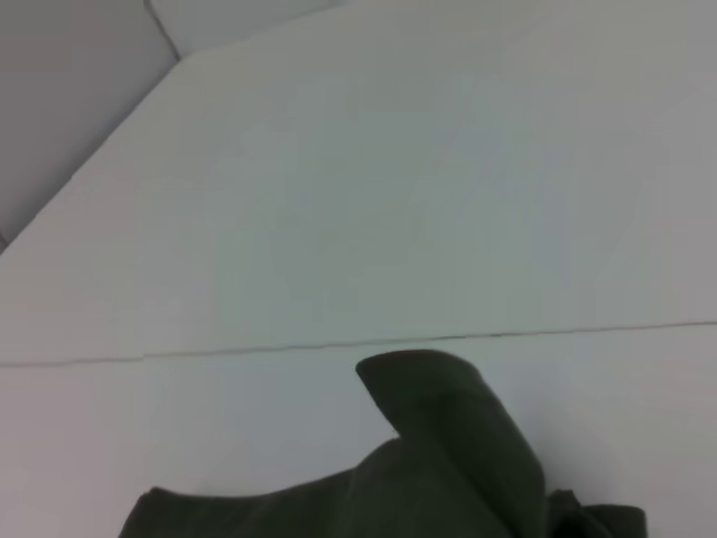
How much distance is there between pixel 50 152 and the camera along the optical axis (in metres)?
0.86

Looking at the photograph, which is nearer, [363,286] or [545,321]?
[545,321]

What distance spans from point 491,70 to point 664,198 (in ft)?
0.85

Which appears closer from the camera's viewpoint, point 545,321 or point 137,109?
point 545,321

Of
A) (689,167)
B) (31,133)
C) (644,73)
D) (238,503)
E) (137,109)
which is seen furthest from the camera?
(137,109)

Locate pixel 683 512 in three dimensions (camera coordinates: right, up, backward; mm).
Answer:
(117, -90, -253)

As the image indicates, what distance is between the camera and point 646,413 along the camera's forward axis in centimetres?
29.0

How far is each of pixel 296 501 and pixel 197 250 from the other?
0.986ft

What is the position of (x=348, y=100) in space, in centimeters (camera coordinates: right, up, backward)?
(-1.6, 17.0, -67.9)

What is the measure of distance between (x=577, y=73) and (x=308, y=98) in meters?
0.30

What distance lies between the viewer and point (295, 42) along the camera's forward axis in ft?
2.93

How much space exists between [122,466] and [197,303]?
5.49 inches

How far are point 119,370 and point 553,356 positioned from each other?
0.31 meters

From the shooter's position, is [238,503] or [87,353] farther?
[87,353]

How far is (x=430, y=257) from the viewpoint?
1.423 feet

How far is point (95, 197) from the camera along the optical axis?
0.77 meters

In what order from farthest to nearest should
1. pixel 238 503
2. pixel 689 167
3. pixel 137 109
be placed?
1. pixel 137 109
2. pixel 689 167
3. pixel 238 503

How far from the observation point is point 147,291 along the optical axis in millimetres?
561

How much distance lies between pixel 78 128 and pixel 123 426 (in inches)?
23.06

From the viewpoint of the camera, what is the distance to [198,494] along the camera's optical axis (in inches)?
14.40

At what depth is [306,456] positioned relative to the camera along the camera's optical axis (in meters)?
0.35

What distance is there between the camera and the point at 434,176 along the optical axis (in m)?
0.50

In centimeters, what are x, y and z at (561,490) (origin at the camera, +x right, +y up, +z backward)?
(8.0, -9.0, -27.8)
